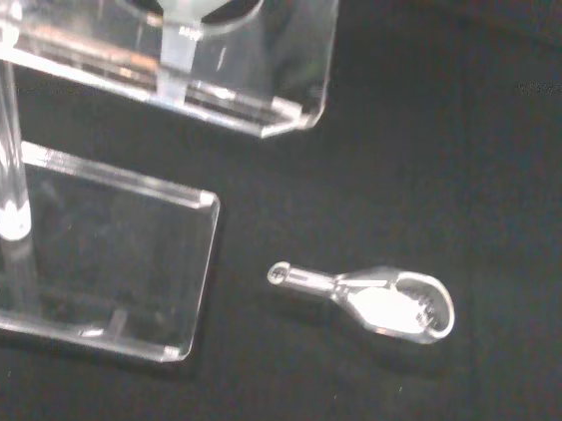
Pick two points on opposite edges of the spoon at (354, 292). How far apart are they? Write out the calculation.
Real size ≈ 10.4 cm
Endpoints: (268, 272), (454, 316)
Size in pixels = √((454 - 268)² + (316 - 272)²) = 191 px
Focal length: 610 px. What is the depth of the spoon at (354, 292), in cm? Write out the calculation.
Depth = focal length · real size / size in pixels = 610 · 10.4 / 191 = 33.2 cm
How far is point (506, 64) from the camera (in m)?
0.46
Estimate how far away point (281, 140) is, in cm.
37.6
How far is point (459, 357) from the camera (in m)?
0.34
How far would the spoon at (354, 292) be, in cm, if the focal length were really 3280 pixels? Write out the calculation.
Depth = focal length · real size / size in pixels = 3280 · 10.4 / 191 = 178.6 cm
